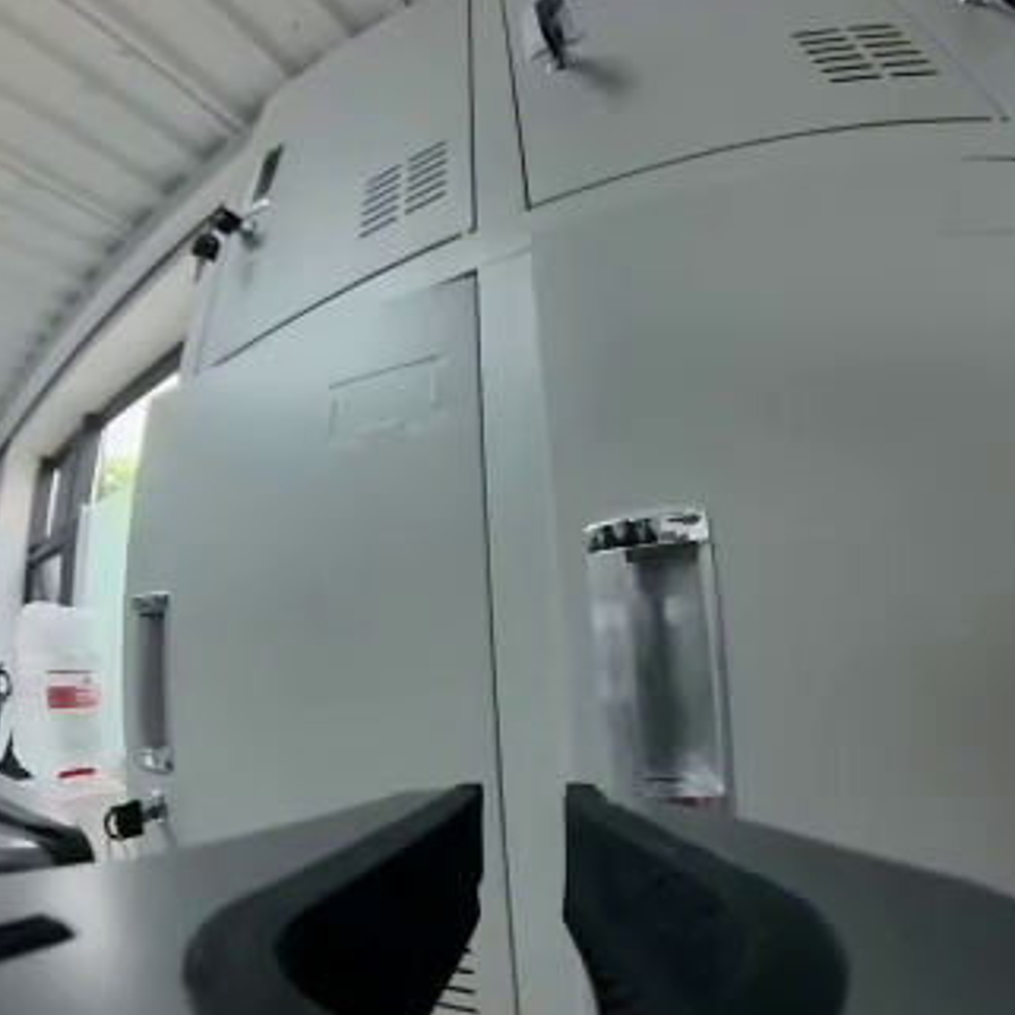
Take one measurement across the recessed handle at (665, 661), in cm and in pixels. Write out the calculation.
Physical size ~ 4.3 cm
Endpoints: (595, 668), (721, 656)
Size in pixels = sqrt((721 - 595)**2 + (668 - 656)**2) = 127 px
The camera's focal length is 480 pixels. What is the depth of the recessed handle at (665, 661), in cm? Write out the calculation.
Distance = focal length * physical size / size in pixels = 480 * 4.3 / 127 = 16.3 cm
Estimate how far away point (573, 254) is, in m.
0.200
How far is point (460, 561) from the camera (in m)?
0.195
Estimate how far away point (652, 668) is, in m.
0.158
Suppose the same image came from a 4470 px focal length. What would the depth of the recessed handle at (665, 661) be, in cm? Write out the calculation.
Distance = focal length * physical size / size in pixels = 4470 * 4.3 / 127 = 151.3 cm
